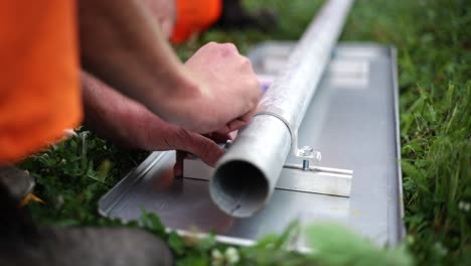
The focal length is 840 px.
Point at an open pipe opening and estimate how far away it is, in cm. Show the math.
Location: (239, 188)
Edge pixels: (213, 176), (265, 201)
Apparent size = sqrt((265 - 213)^2 + (201 - 176)^2) = 58 px
Physical size: about 5.5 cm
Depth = focal length * physical size / apparent size = 840 * 5.5 / 58 = 79.7 cm
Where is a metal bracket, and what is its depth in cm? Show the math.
Location: (290, 174)
Edge pixels: (183, 166), (350, 180)
Apparent size = sqrt((350 - 183)^2 + (180 - 166)^2) = 168 px
Physical size: about 17.9 cm
Depth = focal length * physical size / apparent size = 840 * 17.9 / 168 = 89.5 cm
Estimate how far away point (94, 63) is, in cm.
72.7
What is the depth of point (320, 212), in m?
0.869
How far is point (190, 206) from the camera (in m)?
0.874
